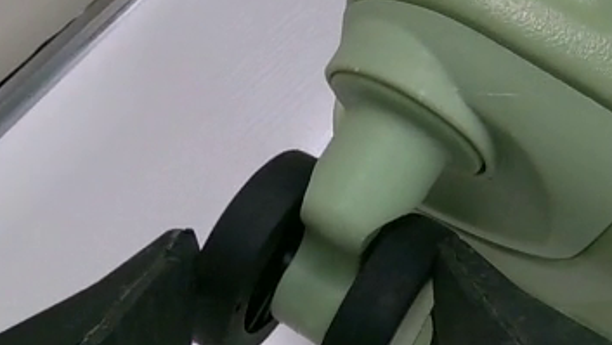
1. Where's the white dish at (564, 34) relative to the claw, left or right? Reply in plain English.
I don't see the white dish anywhere in the frame.
2. How far is the wheel at (364, 330) from the end of the gripper fingers? A rough figure will do. Reply in plain English.
Distance is 2 cm.
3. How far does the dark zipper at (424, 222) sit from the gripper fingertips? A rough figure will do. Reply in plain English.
No dark zipper in view, so I can't say.
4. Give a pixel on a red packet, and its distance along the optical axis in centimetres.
This image doesn't seem to have a red packet in it.
